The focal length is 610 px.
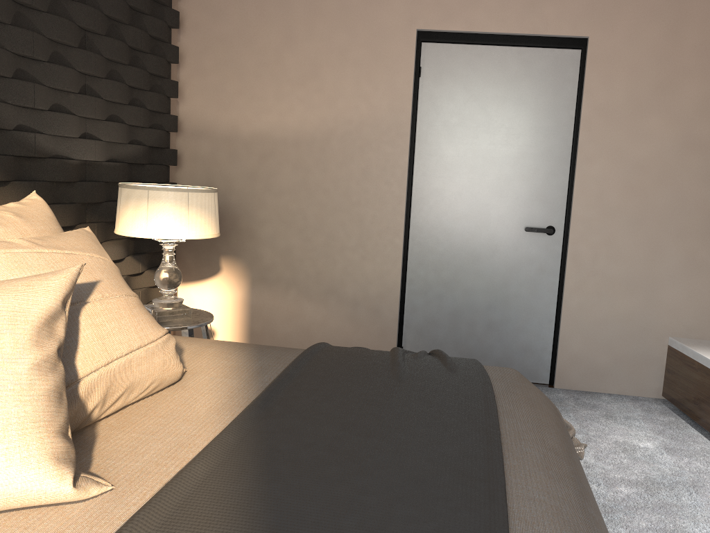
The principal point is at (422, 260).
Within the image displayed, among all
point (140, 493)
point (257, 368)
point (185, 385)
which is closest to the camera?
point (140, 493)

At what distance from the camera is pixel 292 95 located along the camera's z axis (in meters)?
3.72

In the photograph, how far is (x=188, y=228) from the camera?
2.73 meters

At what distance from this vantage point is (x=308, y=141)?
3.75 metres

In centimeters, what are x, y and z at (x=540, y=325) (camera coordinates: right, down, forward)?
(73, 40, 378)

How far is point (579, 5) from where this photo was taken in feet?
11.4

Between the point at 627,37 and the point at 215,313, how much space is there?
302 cm

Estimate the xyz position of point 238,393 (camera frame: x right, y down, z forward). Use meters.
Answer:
(-0.49, 0.35, 1.62)

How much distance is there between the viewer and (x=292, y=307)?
12.8 ft

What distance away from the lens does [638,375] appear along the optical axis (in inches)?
146

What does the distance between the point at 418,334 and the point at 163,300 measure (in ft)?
5.17

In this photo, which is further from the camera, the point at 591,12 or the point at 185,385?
the point at 591,12

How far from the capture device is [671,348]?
3616 mm

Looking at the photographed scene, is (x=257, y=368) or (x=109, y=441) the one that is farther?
(x=257, y=368)

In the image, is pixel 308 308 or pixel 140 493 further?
pixel 308 308

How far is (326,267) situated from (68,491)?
283 centimetres

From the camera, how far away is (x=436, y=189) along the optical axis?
3.75m

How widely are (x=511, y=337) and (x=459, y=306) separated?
38cm

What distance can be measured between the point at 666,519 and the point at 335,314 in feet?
7.31

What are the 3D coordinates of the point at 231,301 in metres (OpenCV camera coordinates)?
(-1.23, 0.26, 3.93)

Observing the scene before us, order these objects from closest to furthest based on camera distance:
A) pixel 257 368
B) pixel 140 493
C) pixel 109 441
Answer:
pixel 140 493 < pixel 109 441 < pixel 257 368

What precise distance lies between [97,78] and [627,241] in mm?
2957

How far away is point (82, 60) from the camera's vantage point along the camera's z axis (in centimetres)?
277
